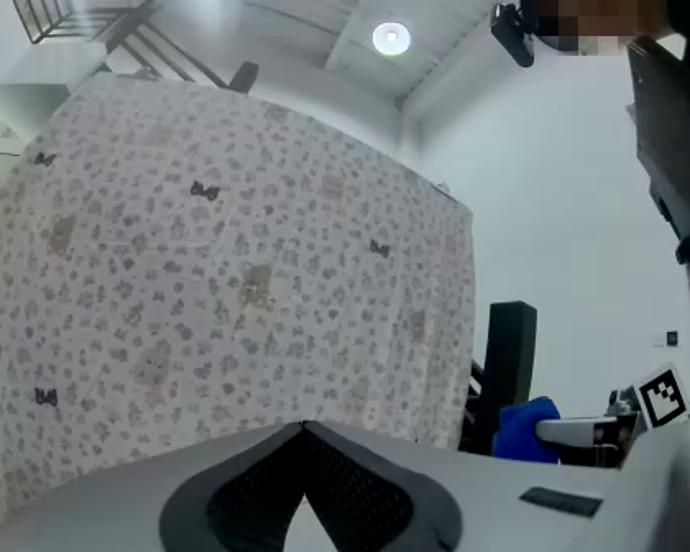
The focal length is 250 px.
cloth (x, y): [528, 423]
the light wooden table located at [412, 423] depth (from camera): not in frame
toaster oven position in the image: can't see any toaster oven
